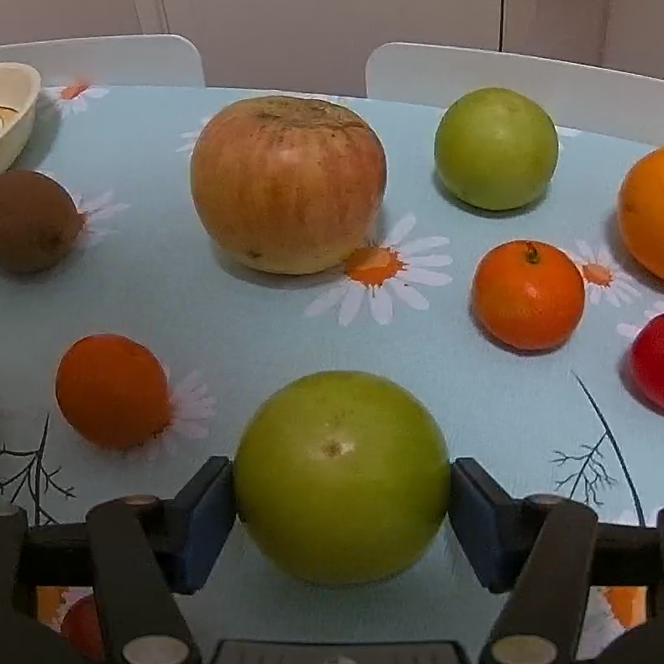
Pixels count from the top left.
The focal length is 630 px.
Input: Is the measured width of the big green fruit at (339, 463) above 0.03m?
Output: yes
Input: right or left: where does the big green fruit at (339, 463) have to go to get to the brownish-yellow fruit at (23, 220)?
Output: left
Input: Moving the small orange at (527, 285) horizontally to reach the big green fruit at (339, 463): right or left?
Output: left
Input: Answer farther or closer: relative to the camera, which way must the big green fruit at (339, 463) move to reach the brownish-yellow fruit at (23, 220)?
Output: farther
